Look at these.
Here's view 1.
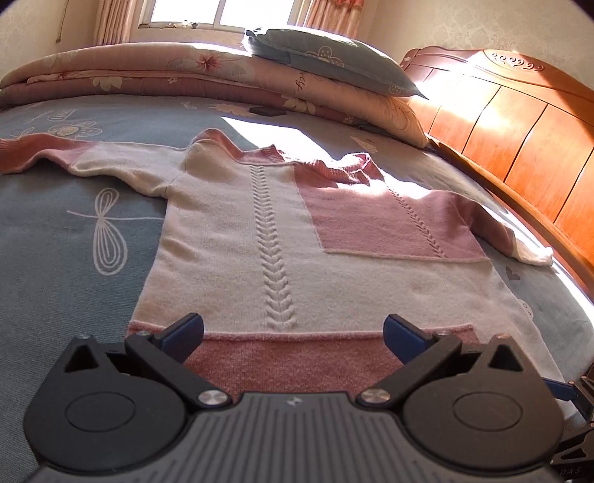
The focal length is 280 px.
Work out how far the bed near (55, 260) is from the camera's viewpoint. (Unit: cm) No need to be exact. 17 centimetres
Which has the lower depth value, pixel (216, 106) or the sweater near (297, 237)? the sweater near (297, 237)
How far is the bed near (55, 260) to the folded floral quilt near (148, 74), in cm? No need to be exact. 90 centimetres
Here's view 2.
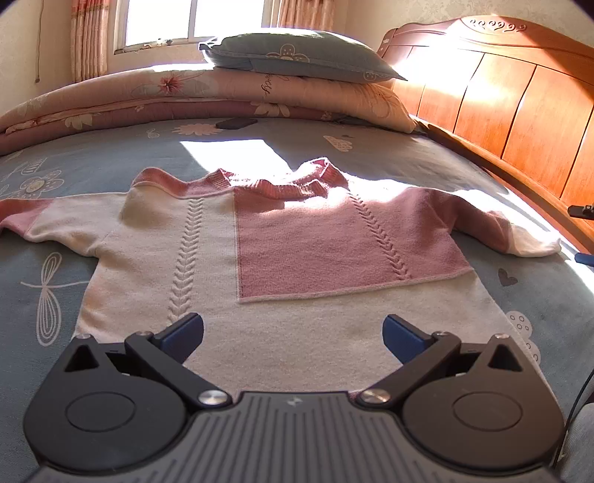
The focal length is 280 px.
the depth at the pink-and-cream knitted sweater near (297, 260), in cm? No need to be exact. 29 centimetres
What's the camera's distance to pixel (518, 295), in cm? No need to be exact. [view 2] 28 centimetres
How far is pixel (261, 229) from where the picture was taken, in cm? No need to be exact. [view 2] 33 centimetres
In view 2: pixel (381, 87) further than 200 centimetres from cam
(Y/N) N
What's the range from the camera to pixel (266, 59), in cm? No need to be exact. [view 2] 75 centimetres
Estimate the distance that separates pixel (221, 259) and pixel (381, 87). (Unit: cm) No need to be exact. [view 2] 106 centimetres
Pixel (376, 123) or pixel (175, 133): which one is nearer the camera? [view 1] pixel (175, 133)
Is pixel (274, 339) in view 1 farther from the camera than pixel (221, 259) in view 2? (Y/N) N
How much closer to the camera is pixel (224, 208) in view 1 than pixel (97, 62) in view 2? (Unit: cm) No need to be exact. 120 centimetres
